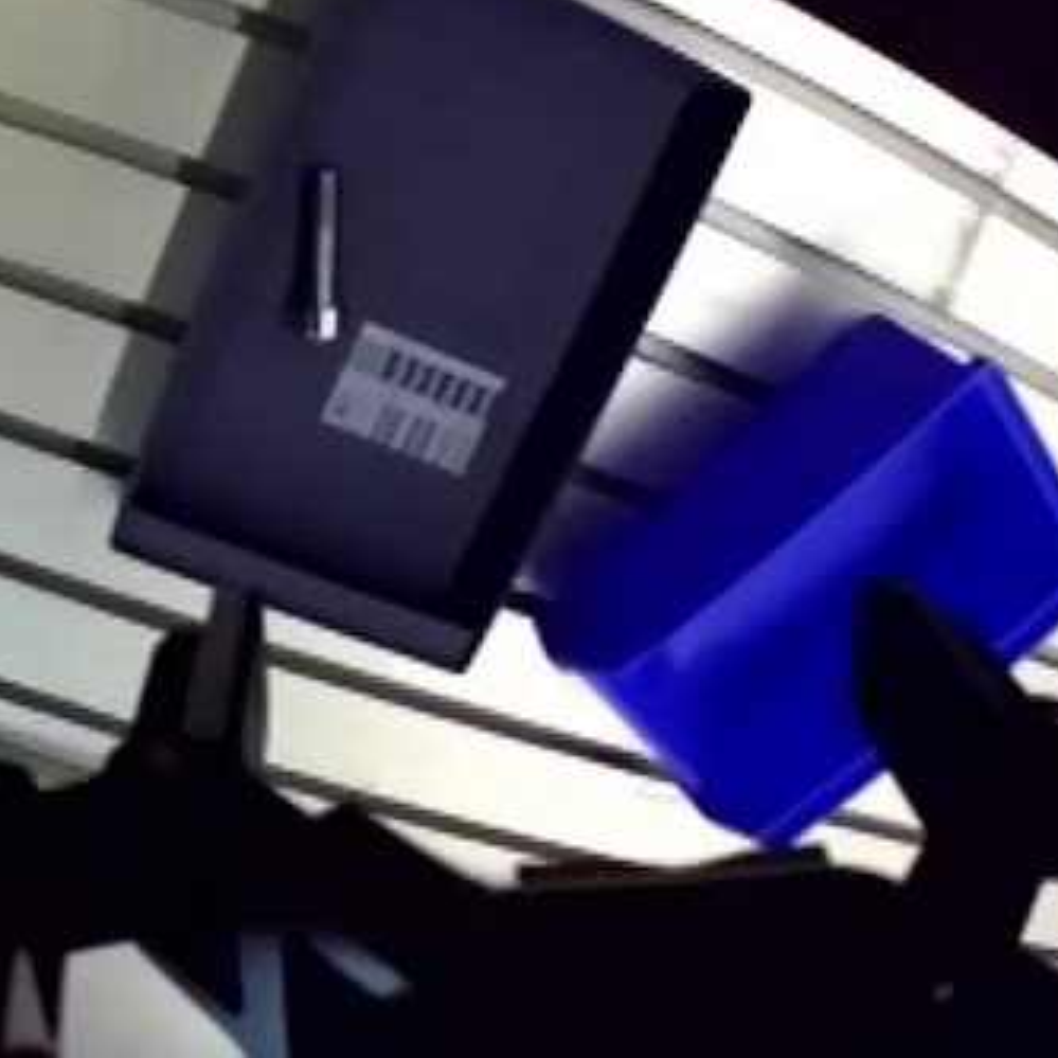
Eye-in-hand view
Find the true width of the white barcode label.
35 mm
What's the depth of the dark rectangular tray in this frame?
360 mm
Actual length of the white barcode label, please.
52 mm
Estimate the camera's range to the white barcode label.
387 mm
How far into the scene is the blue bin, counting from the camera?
428 mm
